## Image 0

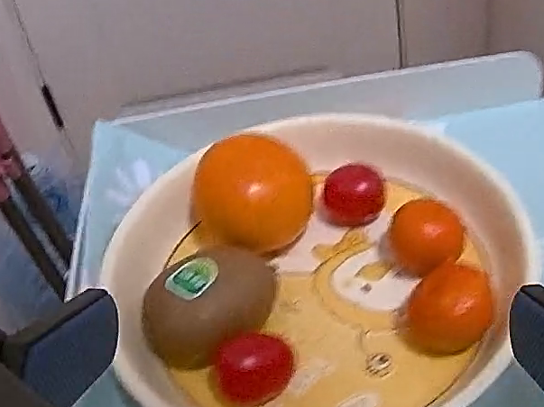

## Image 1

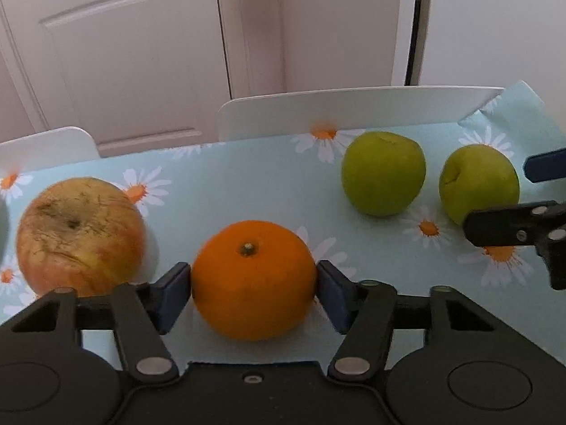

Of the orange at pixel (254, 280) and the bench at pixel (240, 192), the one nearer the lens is the orange.
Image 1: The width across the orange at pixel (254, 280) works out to 0.052 metres.
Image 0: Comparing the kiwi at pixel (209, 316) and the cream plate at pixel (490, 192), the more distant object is the cream plate.
